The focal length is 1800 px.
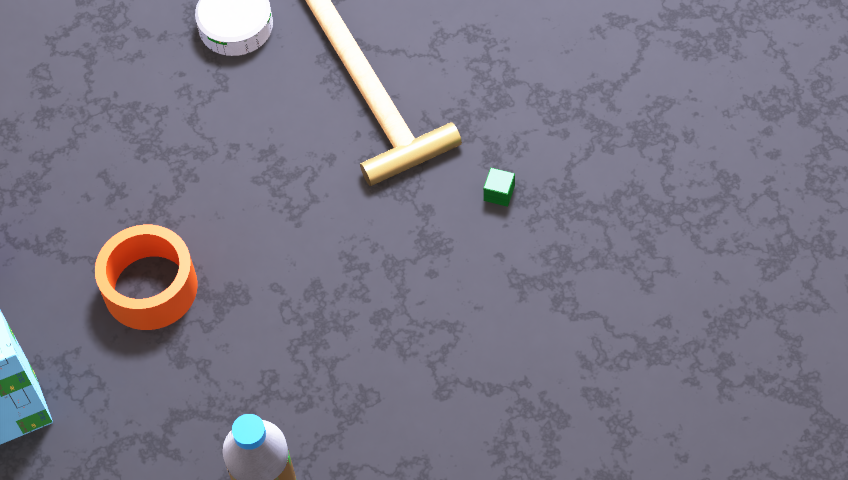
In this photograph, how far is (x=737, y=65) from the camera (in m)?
2.00

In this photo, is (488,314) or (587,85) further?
(587,85)

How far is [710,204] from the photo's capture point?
6.278 ft

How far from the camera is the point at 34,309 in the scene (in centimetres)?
188.6

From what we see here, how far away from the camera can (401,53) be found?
79.78 inches

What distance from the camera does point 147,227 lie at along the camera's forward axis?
187.3 centimetres

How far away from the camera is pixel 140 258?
1910 millimetres

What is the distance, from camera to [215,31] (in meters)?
2.01

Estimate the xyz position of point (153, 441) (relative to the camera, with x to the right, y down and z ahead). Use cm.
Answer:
(-27.2, 20.2, 180.6)

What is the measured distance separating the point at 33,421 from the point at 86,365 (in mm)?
85

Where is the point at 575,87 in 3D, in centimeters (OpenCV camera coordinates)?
(16.8, -16.9, 199.4)

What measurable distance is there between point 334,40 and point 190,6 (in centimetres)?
18.4

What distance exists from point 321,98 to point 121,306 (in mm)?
343

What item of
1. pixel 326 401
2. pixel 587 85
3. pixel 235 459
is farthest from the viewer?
pixel 587 85

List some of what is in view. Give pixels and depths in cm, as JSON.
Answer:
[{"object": "bottle", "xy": [257, 451], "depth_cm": 165.1}, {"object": "hammer", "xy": [381, 105], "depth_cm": 196.3}]

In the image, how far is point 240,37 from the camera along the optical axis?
6.579ft

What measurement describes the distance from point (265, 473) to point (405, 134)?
1.476ft

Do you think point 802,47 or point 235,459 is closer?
point 235,459
